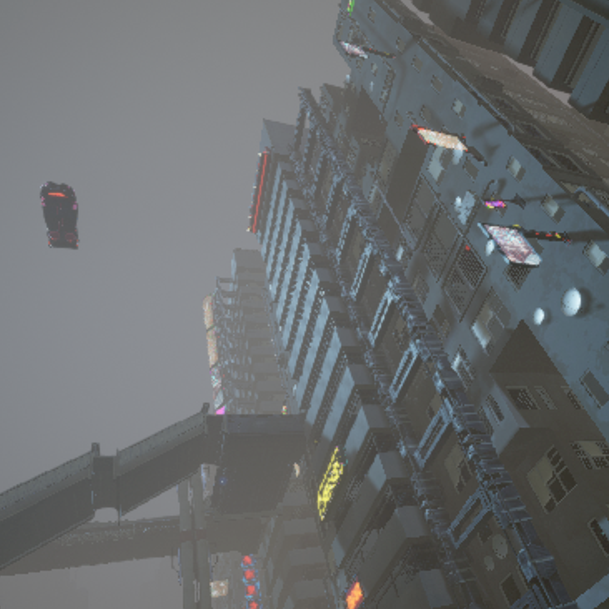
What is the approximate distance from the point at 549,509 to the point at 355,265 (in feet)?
71.4

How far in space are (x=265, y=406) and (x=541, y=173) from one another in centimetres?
4497

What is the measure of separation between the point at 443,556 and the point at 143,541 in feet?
118

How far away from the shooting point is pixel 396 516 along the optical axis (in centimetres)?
2205

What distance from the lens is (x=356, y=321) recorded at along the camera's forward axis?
99.7 ft

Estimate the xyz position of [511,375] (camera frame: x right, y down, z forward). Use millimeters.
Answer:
(8875, 3031, 21551)

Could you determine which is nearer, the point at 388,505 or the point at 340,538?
the point at 388,505

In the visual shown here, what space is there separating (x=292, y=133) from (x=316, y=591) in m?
41.4

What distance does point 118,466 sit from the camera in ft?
105

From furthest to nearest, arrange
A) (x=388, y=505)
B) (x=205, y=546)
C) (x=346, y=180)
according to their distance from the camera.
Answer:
(x=205, y=546), (x=346, y=180), (x=388, y=505)

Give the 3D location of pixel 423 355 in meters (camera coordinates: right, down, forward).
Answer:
(5.17, 2.23, 22.38)

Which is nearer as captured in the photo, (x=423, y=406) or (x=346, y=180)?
(x=423, y=406)

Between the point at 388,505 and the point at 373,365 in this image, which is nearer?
the point at 388,505

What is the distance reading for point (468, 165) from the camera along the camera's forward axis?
2452 cm

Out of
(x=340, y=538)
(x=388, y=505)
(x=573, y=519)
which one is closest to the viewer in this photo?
(x=573, y=519)

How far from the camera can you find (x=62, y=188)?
35.2 m

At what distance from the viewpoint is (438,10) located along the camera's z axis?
31.3 m

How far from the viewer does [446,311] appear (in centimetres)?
2501

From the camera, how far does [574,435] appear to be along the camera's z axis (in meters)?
19.4

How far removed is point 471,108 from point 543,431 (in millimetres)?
14609

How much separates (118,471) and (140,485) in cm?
343

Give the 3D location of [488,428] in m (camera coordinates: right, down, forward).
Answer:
(7.80, 5.27, 21.23)

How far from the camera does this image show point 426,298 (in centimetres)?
2702
